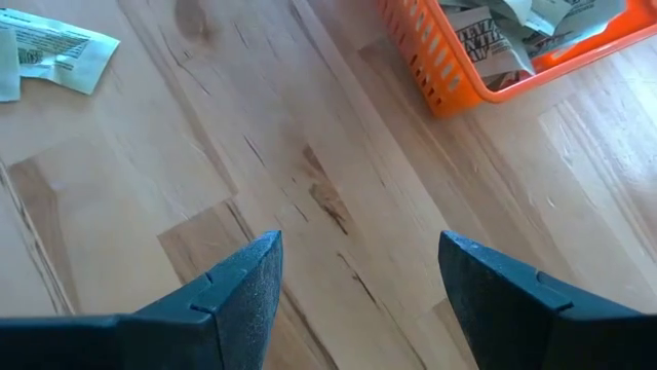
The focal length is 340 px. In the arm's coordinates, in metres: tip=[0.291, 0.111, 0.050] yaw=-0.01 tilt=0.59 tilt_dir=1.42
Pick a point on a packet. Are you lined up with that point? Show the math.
Packet: at (65, 51)
Where the gripper would land: (341, 249)
Error right in the picture ≈ -0.145 m
Error up in the picture ≈ 0.099 m
Picture right, in the arm's axes = (cos(yaw), sin(yaw)) = (cos(-0.01), sin(-0.01)) = (1.000, -0.010)
Picture up, in the arm's axes = (-sin(yaw), cos(yaw)) = (0.010, 1.000)
Move = error right × picture right + error up × picture up = -0.145 × (1.000, -0.010) + 0.099 × (0.010, 1.000) = (-0.144, 0.100) m
Target = tip + move = (0.291, 0.111) + (-0.144, 0.100) = (0.147, 0.211) m
Length of the move = √((-0.144)² + 0.100²) = 0.175 m
Lined up (within 0.02 m)? 0.175 ≥ 0.02, so no
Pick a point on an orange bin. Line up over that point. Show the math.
Orange bin: at (455, 90)
Where the gripper would land: (341, 249)
Error right in the picture ≈ 0.048 m
Error up in the picture ≈ 0.071 m
Picture right, in the arm's axes = (cos(yaw), sin(yaw)) = (cos(-0.01), sin(-0.01)) = (1.000, -0.010)
Picture up, in the arm's axes = (-sin(yaw), cos(yaw)) = (0.010, 1.000)
Move = error right × picture right + error up × picture up = 0.048 × (1.000, -0.010) + 0.071 × (0.010, 1.000) = (0.049, 0.071) m
Target = tip + move = (0.291, 0.111) + (0.049, 0.071) = (0.340, 0.182) m
Length of the move = √(0.049² + 0.071²) = 0.086 m
Lined up to begin with (within 0.02 m)? 0.086 ≥ 0.02, so no
